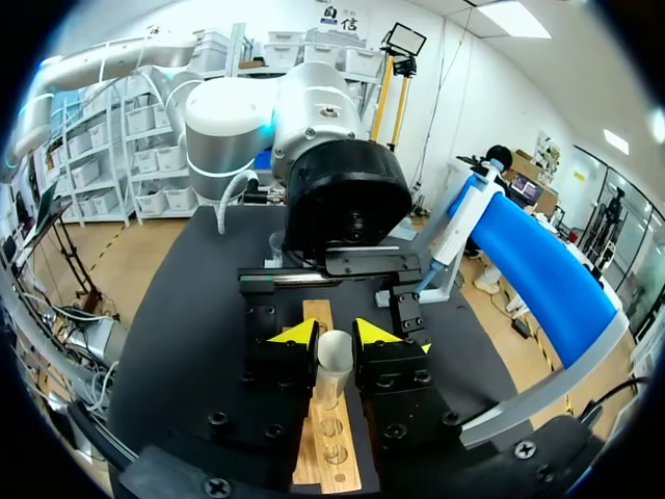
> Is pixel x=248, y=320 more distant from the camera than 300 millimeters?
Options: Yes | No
No
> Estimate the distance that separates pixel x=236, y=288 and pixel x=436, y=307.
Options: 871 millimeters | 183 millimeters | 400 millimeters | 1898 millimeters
400 millimeters
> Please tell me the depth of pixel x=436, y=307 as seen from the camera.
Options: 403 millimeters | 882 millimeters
403 millimeters
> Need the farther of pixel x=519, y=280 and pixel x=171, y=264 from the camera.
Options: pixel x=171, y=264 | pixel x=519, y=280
pixel x=171, y=264
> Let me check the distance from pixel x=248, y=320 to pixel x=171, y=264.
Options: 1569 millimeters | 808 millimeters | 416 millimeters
416 millimeters
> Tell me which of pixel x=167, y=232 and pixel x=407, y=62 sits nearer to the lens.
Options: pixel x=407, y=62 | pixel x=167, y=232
pixel x=407, y=62
